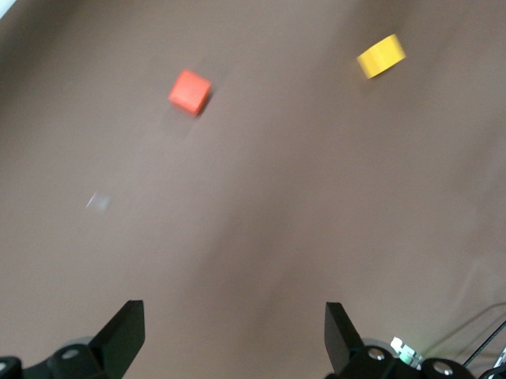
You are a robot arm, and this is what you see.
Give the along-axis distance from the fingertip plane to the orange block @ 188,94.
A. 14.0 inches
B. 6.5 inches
A.
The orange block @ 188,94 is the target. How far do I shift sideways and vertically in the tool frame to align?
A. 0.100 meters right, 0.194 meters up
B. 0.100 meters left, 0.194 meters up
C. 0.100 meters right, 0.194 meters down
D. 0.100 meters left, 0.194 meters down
B.
